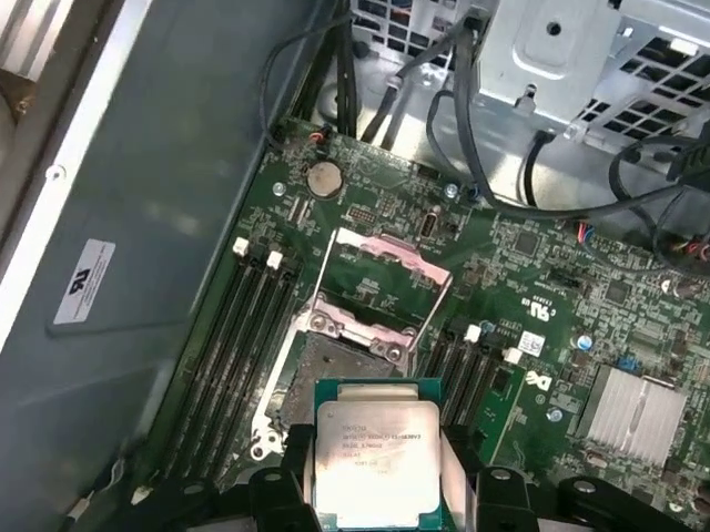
Measured from the camera, the cpu cover @ (383, 278) is 25.5cm away.
The distance between the lens and the spot at pixel (294, 381) is 25.0cm.
The camera is separated from the spot at pixel (199, 320) by 25.6cm.
Measured from the camera, the closer of the spot at pixel (246, 196) and the spot at pixel (495, 23) is the spot at pixel (495, 23).
The spot at pixel (27, 42) lies at roughly 29.6cm from the camera.
The straight-line distance between the spot at pixel (199, 320) and the cpu cover @ (383, 278) is 11.0cm.
The segment joining the spot at pixel (566, 58) and the spot at pixel (66, 453) has a length of 26.2cm.
Looking through the camera, the spot at pixel (566, 58) is about 17.7cm away.
